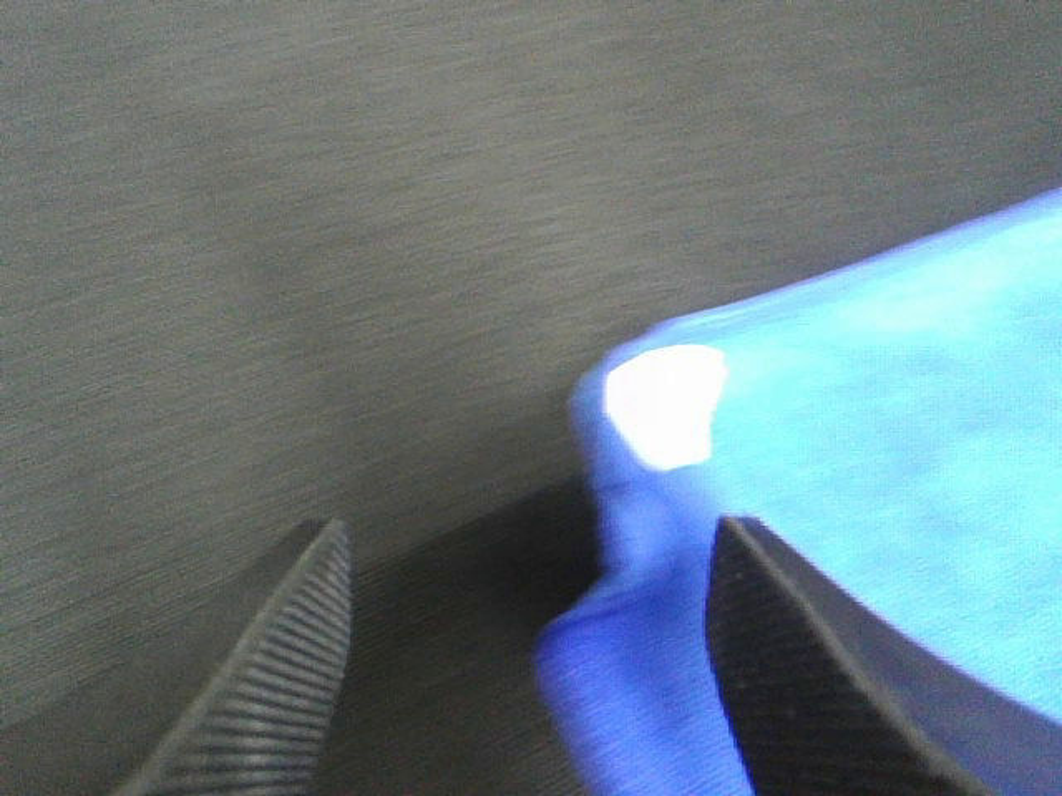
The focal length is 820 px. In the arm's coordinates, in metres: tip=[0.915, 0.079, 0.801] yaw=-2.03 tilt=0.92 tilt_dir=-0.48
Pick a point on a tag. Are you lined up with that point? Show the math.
Tag: at (664, 407)
Where the gripper would land if it went straight down: (509, 672)
Gap right in the image ~ 0.039 m
Gap up in the image ~ 0.066 m
Image right, in the arm's axes = (cos(yaw), sin(yaw)) = (cos(-2.03), sin(-2.03)) = (-0.443, -0.896)
Image up, in the arm's axes = (-sin(yaw), cos(yaw)) = (0.896, -0.443)
Move = gap right * image right + gap up * image up = 0.039 * (-0.443, -0.896) + 0.066 * (0.896, -0.443) = (0.042, -0.064) m
New position = tip + move = (0.915, 0.079) + (0.042, -0.064) = (0.957, 0.015) m
Length of the move = sqrt(0.042**2 + (-0.064)**2) = 0.077 m
Lined up (within 0.02 m)? 0.077 >= 0.02, so no
